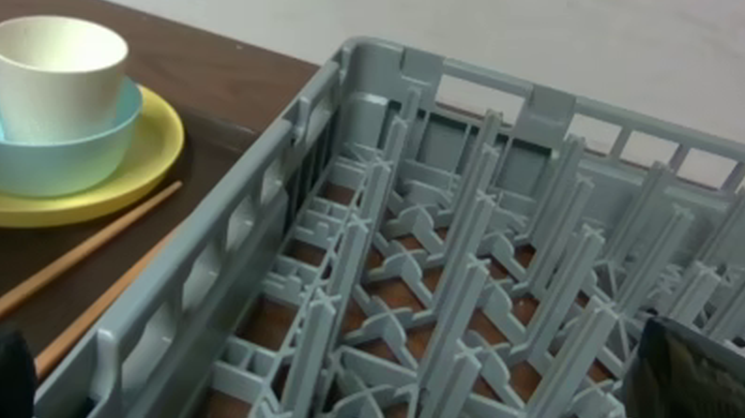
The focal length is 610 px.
Relative to the gripper, how far over to the left or right is the light blue bowl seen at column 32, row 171? Measure in m. Tell me briefly. Around 0.165 metres left.
Relative to where the hand is now, is the small white cup seen at column 57, row 55 left or right? Tell me briefly. Left, no doubt.
What depth would a depth sensor at the camera report for the light blue bowl? Measure in m. Tell me briefly. Somewhere near 0.345 metres.
Report the depth value at the small white cup seen at column 57, row 55. Measure in m. Tell me briefly. Close to 0.369 metres.
